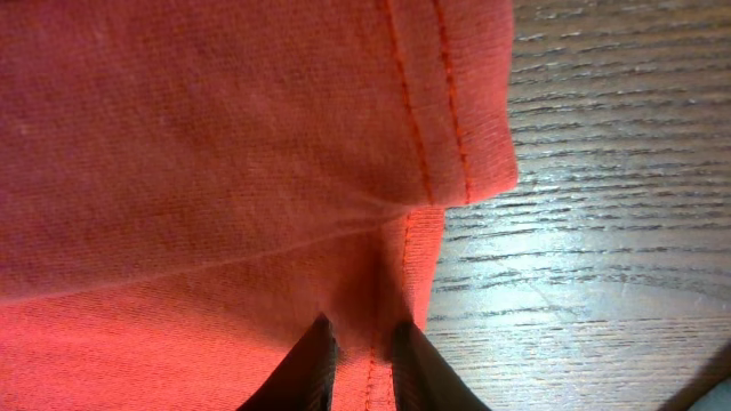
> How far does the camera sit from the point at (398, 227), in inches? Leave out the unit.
3.1
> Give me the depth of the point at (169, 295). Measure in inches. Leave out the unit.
3.5
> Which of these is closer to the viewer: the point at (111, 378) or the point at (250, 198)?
point at (250, 198)
